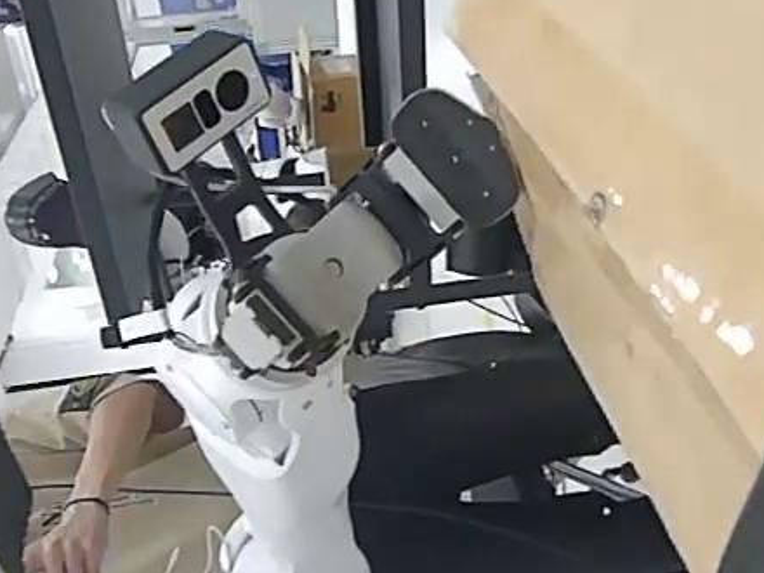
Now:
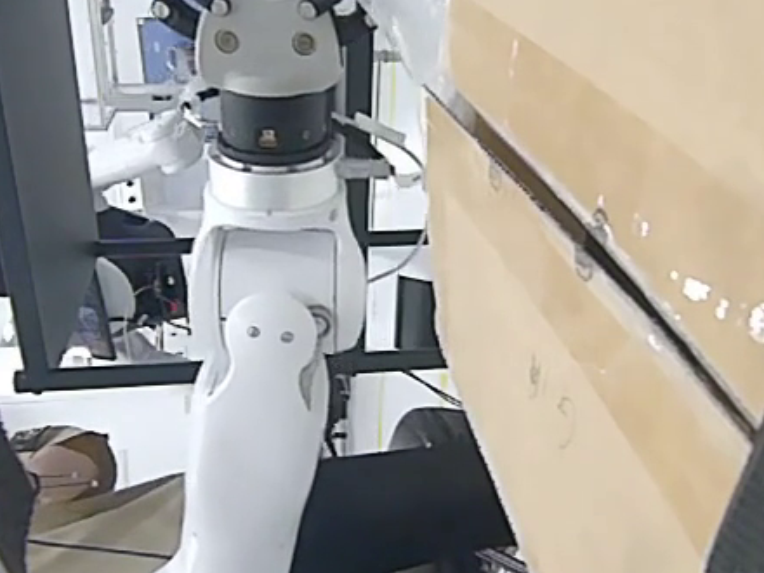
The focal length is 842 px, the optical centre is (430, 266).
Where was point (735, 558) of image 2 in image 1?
on the gripper
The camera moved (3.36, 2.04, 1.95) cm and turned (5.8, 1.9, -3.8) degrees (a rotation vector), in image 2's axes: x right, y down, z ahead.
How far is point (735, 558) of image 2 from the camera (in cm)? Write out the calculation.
Match in image 1: it moves with the camera, so can't triangulate
Depth ≈ 8.9 cm
